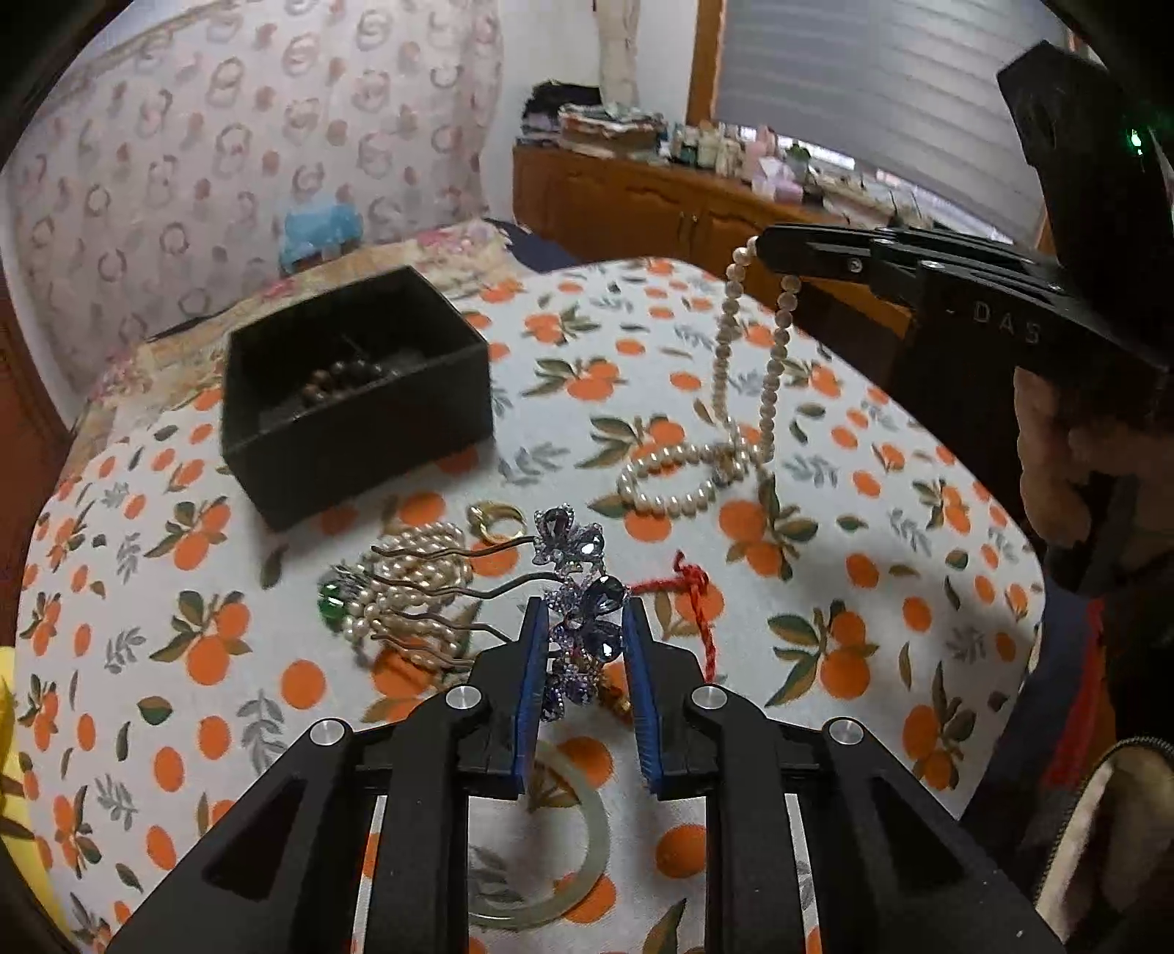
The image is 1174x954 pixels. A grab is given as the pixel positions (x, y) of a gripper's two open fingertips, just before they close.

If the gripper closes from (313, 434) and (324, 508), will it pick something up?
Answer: Yes

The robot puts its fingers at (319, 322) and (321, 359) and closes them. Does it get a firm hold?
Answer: Yes

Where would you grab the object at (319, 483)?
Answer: [[206, 456], [285, 407]]

